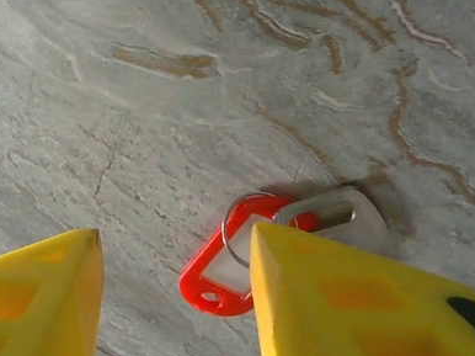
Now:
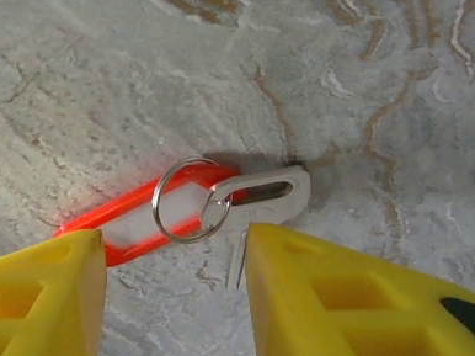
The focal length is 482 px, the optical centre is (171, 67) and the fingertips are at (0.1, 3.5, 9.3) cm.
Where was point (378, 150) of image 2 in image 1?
[426, 157]
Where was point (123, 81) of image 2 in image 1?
[168, 137]
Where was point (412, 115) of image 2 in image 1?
[433, 112]
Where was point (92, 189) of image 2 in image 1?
[194, 234]
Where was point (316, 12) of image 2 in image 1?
[270, 46]
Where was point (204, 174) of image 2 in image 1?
[262, 205]
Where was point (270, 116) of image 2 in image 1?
[292, 142]
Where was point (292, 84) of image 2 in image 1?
[292, 109]
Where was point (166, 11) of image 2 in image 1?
[168, 78]
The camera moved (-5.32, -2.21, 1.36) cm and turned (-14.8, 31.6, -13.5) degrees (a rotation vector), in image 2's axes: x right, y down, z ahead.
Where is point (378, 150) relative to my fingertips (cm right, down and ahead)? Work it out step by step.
Match in image 1: (426, 157)
Lens distortion: small
With the camera's turn undone = (426, 157) rotated by (14.8, -31.6, 13.5) degrees = (129, 47)
Shift in x = 129 - 378 = -249 px
Pixels from centre = 129 - 171 = -42 px
Depth = (focal length × move right - pixels from centre × move ahead) / shift = (482 × (-5.32) - (-42) × 1.36) / (-249) = (-2564.24 - (-57.12)) / (-249) = -2507.12 / (-249) = 10.1 cm
Right of the camera = (x - centre x) × depth / focal length = (378 - 171) × 10.1 / 482 = 4.3 cm
Down from the camera = (y - centre y) × depth / focal length = (150 - 67) × 10.1 / 482 = 1.7 cm
From the fingertips = (right, down, depth) - fingertips = (4.3, 1.7, 10.1) - (0.1, 3.5, 9.3) = (4.2, -1.8, 0.8) cm
Between the fingers? maybe
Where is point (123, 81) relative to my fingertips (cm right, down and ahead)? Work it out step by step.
Match in image 1: (168, 137)
Lens distortion: small
With the camera's turn undone = (168, 137) rotated by (14.8, -31.6, 13.5) degrees = (-132, -29)
Shift in x = -132 - 123 = -255 px
Pixels from centre = -132 - 171 = -303 px
Depth = (focal length × move right - pixels from centre × move ahead) / shift = (482 × (-5.32) - (-303) × 1.36) / (-255) = (-2564.24 - (-412.08)) / (-255) = -2152.16 / (-255) = 8.4 cm
Right of the camera = (x - centre x) × depth / focal length = (123 - 171) × 8.4 / 482 = -0.8 cm
Down from the camera = (y - centre y) × depth / focal length = (81 - 67) × 8.4 / 482 = 0.2 cm
From the fingertips = (right, down, depth) - fingertips = (-0.8, 0.2, 8.4) - (0.1, 3.5, 9.3) = (-0.9, -3.3, -0.9) cm
Between the fingers? no
